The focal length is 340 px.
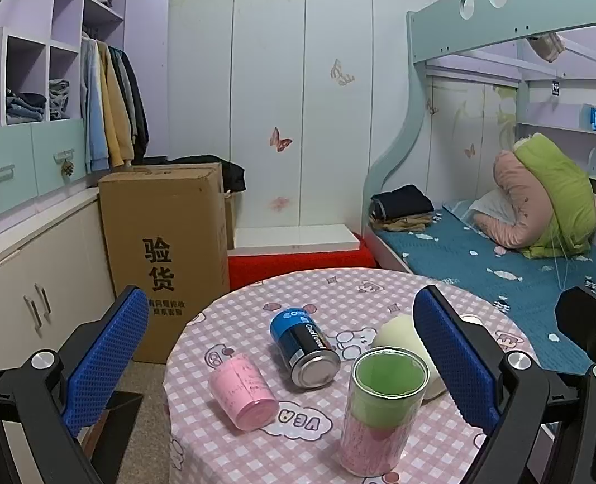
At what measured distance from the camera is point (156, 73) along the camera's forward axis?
151.2 cm

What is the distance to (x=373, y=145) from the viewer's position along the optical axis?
73.98 inches

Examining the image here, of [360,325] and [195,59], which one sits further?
[195,59]

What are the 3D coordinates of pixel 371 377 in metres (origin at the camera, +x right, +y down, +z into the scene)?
(0.068, 0.127, 0.297)

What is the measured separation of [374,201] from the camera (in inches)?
72.02

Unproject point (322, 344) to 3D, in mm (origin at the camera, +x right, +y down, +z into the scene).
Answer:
(30, 128, 414)

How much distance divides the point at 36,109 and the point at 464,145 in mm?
2222

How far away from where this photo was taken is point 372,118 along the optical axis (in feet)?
5.977

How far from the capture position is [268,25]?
1.568 m

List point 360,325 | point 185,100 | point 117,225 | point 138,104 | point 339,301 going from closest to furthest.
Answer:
point 360,325 → point 339,301 → point 117,225 → point 138,104 → point 185,100

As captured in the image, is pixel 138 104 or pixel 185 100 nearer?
pixel 138 104

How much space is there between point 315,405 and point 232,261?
124.4 centimetres

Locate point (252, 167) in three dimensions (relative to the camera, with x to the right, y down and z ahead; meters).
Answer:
(-0.250, -0.404, 1.834)

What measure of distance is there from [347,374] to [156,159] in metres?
1.604

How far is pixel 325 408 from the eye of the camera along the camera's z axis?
387 mm

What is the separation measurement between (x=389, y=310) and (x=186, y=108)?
5.106ft

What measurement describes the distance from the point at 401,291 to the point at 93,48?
140.0cm

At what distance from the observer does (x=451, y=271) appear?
1.323m

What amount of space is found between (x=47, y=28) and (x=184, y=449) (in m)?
1.258

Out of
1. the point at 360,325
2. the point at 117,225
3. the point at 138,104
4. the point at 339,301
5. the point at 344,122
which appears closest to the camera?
the point at 360,325

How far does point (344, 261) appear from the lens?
1.688 metres

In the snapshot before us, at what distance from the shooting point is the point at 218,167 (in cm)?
135.6

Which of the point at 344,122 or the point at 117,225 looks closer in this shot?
the point at 117,225
